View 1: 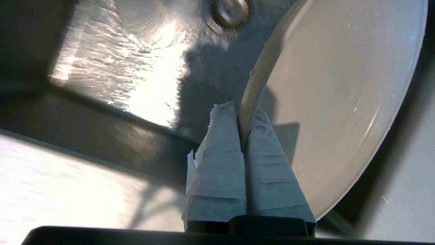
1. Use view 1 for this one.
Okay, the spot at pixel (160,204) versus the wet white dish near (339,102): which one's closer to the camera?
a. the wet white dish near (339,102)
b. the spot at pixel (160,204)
a
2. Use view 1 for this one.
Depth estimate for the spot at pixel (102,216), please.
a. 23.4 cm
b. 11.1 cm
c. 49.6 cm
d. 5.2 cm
a
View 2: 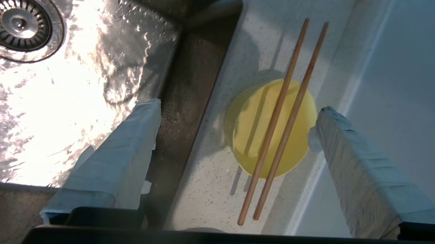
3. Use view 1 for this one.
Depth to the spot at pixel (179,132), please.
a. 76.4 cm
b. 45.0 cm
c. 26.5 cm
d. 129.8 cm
b
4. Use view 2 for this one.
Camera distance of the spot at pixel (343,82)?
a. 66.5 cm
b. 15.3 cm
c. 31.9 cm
c
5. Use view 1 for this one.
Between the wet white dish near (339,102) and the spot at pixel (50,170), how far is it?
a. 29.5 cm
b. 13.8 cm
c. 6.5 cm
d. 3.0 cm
a
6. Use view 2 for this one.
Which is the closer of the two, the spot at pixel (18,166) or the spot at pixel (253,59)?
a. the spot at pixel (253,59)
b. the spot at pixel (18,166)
a
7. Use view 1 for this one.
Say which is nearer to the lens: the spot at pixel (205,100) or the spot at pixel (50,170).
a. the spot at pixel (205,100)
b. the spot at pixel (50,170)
b
